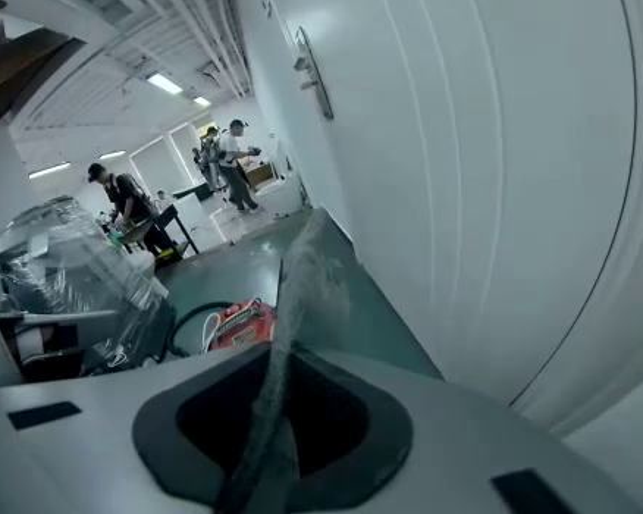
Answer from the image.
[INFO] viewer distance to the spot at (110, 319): 14 centimetres
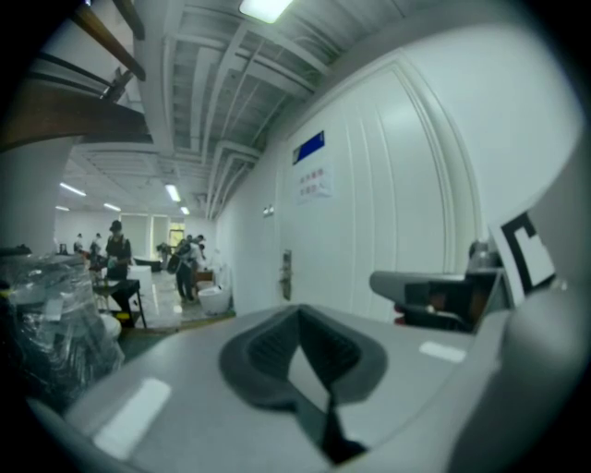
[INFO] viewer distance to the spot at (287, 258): 90 centimetres
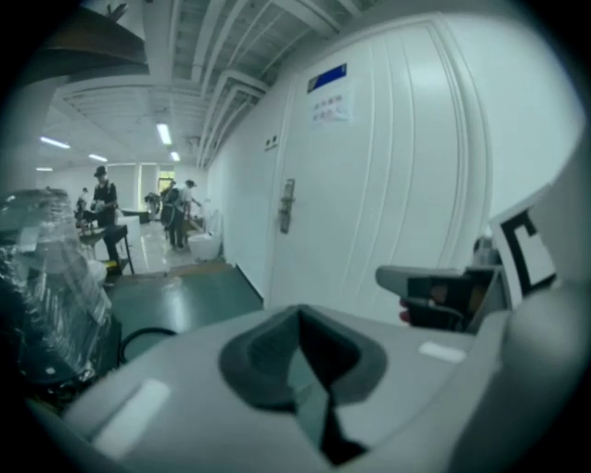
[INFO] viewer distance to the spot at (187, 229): 309 centimetres
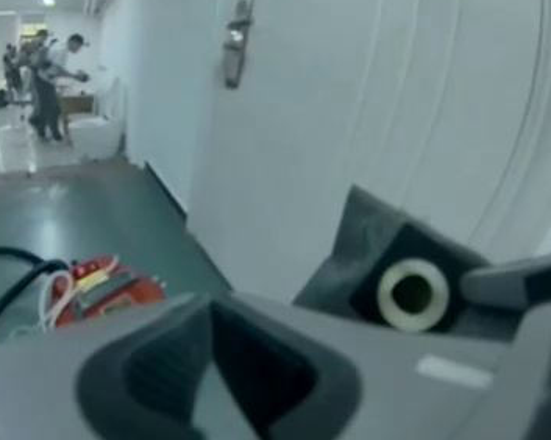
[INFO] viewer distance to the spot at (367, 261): 25 centimetres
